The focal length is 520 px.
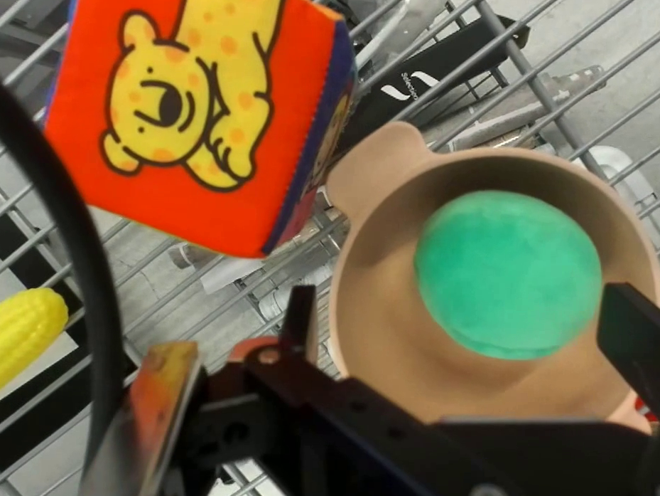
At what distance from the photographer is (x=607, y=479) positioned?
0.262 feet

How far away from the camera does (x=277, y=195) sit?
163mm

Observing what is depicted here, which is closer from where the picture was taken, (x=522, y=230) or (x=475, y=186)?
(x=522, y=230)

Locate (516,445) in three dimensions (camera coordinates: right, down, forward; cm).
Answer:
(3.3, 3.4, 8.9)

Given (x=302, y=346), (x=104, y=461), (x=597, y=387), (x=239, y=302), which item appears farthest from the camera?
(x=239, y=302)

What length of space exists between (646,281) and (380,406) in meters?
0.134

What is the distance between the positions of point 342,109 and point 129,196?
8.0 centimetres

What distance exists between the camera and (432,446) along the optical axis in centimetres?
8.0

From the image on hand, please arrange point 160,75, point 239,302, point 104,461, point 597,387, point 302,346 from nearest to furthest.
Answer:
point 104,461
point 302,346
point 160,75
point 597,387
point 239,302

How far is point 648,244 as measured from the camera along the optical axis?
17.1 cm

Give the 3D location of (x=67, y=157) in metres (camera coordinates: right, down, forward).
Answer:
(-0.080, -0.028, 0.166)

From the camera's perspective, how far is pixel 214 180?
0.163 meters

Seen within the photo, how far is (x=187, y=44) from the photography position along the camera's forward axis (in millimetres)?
157

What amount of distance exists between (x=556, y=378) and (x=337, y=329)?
0.099 m

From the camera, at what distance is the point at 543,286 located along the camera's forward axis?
16.8 centimetres

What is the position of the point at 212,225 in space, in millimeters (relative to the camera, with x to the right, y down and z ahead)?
(-36, -7, 165)

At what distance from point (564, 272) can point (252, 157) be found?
107 millimetres

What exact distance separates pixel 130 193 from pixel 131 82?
33 millimetres

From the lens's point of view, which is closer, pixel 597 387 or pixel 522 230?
pixel 522 230

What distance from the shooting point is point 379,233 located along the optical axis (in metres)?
0.208

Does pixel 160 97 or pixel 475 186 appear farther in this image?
pixel 475 186

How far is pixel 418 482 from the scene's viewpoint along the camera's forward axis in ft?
0.236

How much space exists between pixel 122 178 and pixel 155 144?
0.015 metres
